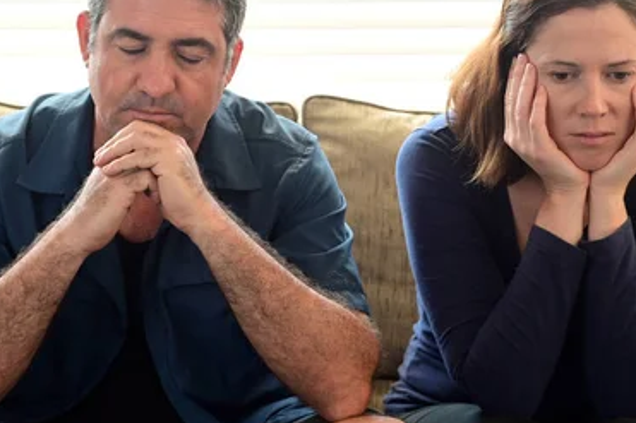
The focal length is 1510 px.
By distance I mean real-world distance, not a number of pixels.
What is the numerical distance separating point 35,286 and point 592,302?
72 centimetres

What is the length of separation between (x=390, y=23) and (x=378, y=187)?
0.50 metres

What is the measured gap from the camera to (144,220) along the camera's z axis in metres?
2.13

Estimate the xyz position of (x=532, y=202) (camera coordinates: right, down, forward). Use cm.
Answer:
(30, -1, 214)

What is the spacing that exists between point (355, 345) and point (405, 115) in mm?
793

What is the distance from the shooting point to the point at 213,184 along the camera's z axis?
209cm

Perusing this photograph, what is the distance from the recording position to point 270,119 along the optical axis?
2205mm

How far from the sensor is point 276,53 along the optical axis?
300 centimetres

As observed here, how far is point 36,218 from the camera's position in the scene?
2089 millimetres

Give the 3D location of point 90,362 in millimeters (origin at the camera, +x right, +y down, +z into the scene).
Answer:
(-306, 203, 2044)

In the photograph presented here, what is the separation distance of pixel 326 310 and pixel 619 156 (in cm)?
45

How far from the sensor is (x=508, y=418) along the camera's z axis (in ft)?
6.30

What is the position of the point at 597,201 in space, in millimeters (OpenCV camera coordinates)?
(373, -14, 2003)

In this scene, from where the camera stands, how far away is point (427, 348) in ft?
7.06

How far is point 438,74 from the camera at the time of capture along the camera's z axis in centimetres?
299

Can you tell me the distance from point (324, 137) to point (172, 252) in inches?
25.1

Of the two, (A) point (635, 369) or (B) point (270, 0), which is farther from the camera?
(B) point (270, 0)

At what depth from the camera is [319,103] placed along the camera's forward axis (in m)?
2.67

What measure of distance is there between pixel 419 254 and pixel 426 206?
0.22 ft

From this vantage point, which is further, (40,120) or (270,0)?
(270,0)

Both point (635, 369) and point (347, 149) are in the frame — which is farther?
point (347, 149)
